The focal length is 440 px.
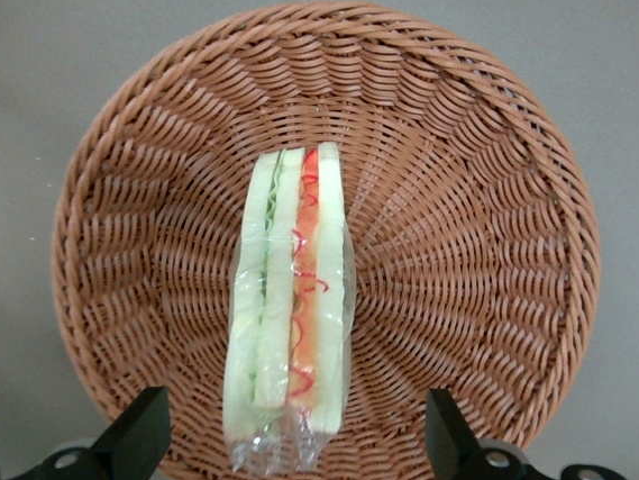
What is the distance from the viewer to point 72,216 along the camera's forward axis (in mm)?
231

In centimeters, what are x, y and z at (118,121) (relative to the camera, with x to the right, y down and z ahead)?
(-9.9, -5.8, 21.9)

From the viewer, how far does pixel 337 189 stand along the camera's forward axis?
222mm

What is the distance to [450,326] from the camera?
273mm

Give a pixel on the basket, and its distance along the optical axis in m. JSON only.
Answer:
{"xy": [499, 238], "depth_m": 0.266}

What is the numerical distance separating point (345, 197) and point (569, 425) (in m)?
0.231

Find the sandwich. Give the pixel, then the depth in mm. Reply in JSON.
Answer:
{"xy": [288, 318], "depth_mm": 184}

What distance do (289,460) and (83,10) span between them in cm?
27.2

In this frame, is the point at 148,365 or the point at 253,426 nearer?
the point at 253,426

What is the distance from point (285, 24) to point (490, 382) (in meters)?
0.233

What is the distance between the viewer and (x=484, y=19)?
254 millimetres

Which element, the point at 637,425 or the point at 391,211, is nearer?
the point at 391,211

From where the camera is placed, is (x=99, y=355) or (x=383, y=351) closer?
(x=99, y=355)

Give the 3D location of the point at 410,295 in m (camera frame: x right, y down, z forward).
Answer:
(0.057, 0.035, 0.271)

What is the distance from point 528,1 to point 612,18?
50 mm

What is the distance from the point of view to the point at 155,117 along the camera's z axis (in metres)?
0.229

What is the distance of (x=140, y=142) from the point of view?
0.773 ft

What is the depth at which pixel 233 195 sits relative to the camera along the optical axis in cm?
26.9

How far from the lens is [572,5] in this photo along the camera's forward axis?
9.86 inches
